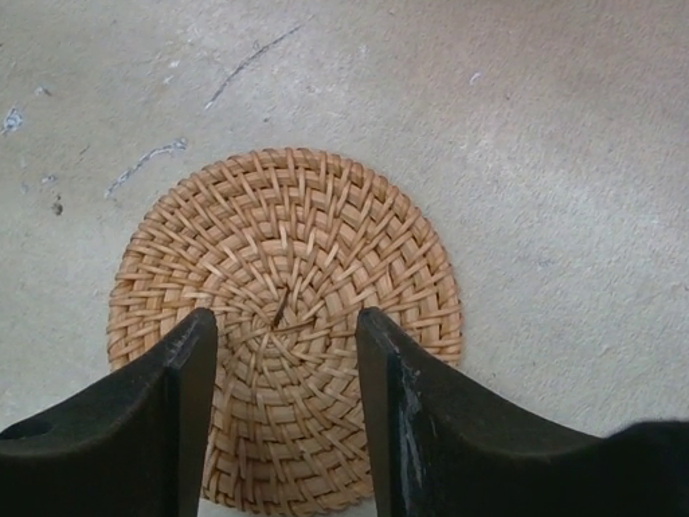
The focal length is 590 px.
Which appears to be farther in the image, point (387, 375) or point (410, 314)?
point (410, 314)

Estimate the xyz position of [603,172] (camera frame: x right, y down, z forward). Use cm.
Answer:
(6.9, -2.3, 16.3)

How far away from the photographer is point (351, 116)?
0.167 metres

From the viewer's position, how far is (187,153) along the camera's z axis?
0.551 feet

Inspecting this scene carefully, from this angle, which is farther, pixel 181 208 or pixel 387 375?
pixel 181 208

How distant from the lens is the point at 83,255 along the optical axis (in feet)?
0.544

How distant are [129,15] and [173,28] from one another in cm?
1.5

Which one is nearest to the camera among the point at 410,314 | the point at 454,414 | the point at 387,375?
the point at 454,414

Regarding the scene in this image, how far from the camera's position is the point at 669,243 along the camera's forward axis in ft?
0.528

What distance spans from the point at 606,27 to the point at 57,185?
16.4cm

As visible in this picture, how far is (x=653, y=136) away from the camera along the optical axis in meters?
0.164

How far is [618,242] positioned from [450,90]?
6.1 centimetres

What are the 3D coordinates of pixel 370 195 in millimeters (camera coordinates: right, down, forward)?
(7, -17, 163)

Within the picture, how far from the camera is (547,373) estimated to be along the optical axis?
6.24 inches

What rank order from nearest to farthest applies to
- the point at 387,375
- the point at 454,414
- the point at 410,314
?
the point at 454,414 → the point at 387,375 → the point at 410,314

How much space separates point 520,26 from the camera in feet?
0.552

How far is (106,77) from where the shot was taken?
17.1 cm

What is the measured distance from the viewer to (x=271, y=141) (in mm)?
167

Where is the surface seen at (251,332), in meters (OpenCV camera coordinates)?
(-0.026, 0.020, 0.158)

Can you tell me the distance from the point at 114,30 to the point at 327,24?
65 millimetres

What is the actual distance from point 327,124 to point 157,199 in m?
0.054

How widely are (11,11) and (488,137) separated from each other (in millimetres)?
152
